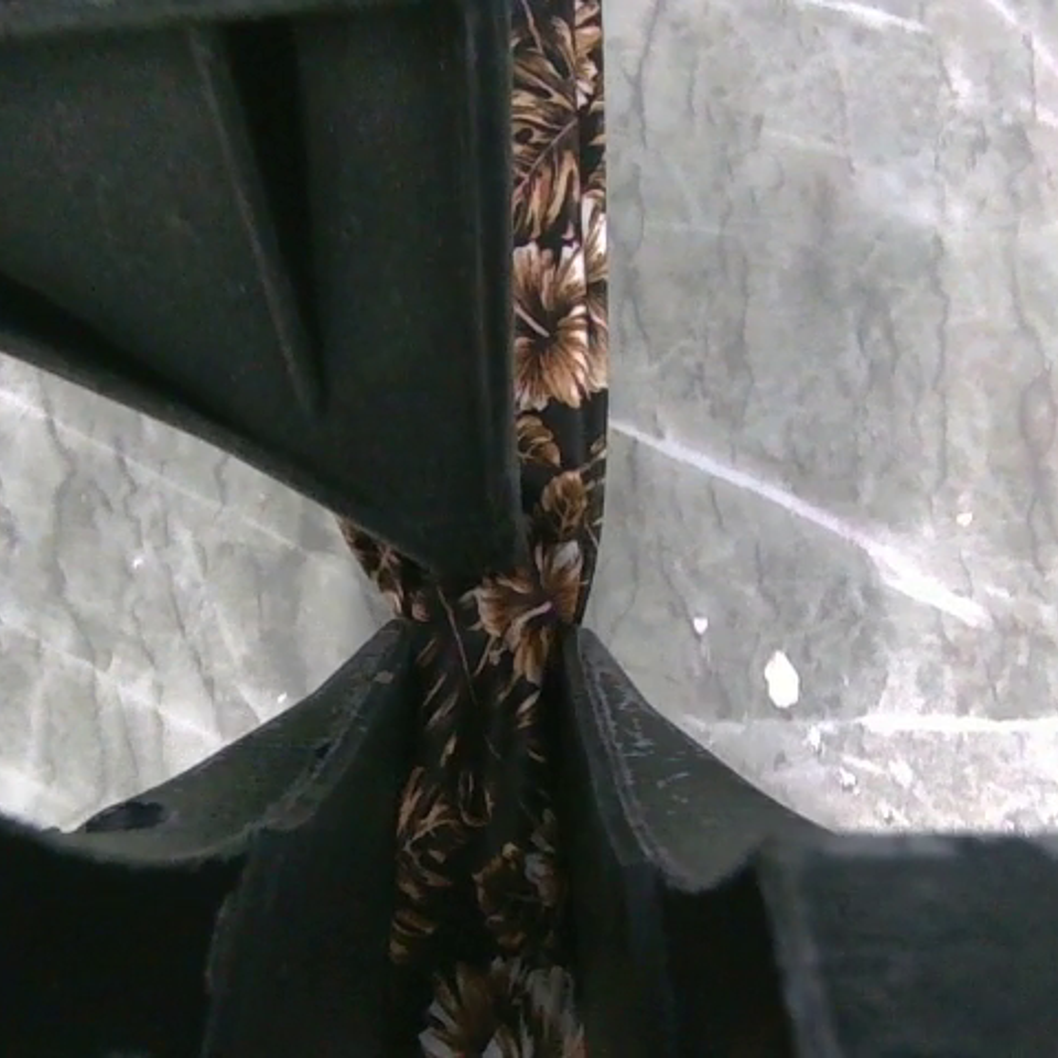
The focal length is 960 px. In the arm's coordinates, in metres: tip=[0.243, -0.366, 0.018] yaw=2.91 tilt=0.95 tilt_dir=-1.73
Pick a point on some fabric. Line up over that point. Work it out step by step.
Fabric: at (479, 920)
Spot straight below the gripper: (494, 646)
Gap right in the image ≈ 0.001 m
Gap up in the image ≈ -0.036 m
Image right, in the arm's axes = (cos(yaw), sin(yaw)) = (cos(2.91), sin(2.91)) = (-0.973, 0.230)
Image up, in the arm's axes = (-sin(yaw), cos(yaw)) = (-0.230, -0.973)
Move = gap right · image right + gap up · image up = 0.001 · (-0.973, 0.230) + (-0.036) · (-0.230, -0.973) = (0.007, 0.035) m
Target = tip + move = (0.243, -0.366) + (0.007, 0.035) = (0.250, -0.331) m
Distance to move = √(0.007² + 0.035²) = 0.036 m
Already lined up (within 0.02 m)? 0.036 ≥ 0.02, so no
